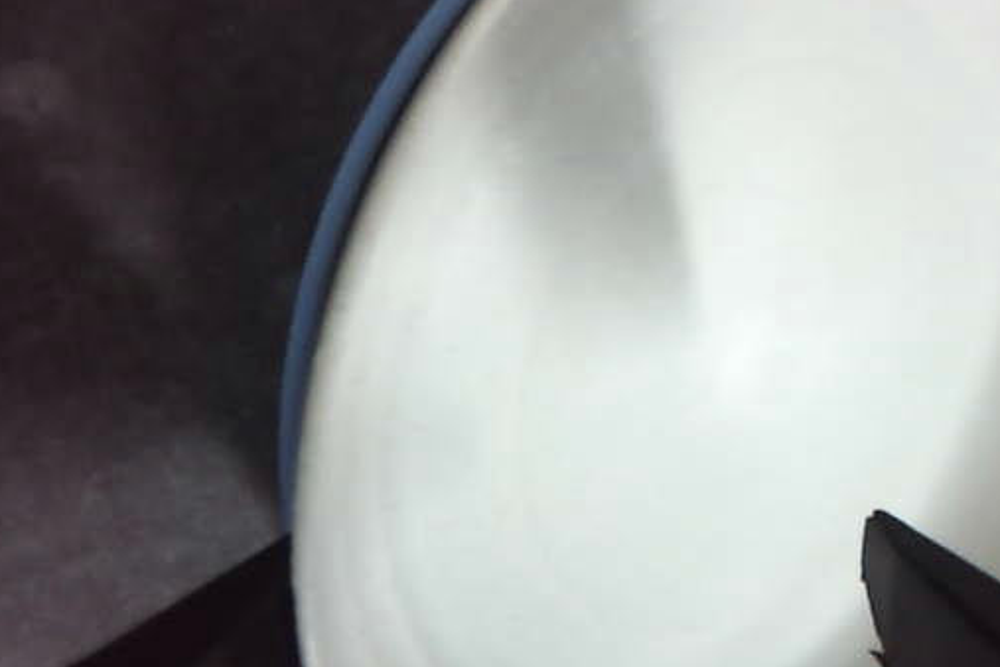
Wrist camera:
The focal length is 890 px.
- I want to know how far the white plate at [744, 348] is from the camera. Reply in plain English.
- Along the camera's viewing axis, the white plate at [744, 348] is 17.4 cm out.
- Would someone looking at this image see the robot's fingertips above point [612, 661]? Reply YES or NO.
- YES.
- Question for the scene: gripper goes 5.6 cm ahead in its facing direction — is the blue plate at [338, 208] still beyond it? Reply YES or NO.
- NO.
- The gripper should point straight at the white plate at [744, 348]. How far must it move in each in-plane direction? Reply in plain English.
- Relative to where the gripper currently aims, the white plate at [744, 348] lies 2.7 cm to the right and 0.6 cm up.
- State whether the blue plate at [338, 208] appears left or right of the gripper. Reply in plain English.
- To bring the tool in line with the blue plate at [338, 208], nudge it left.
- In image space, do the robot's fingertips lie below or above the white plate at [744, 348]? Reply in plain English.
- In the 2D image, the robot's fingertips are below the white plate at [744, 348].
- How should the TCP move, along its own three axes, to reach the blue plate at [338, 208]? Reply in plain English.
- Using the gripper's own axes, the move from the fingertips to the blue plate at [338, 208] is 4.0 cm to the left, 4.1 cm up and 2.7 cm forward.
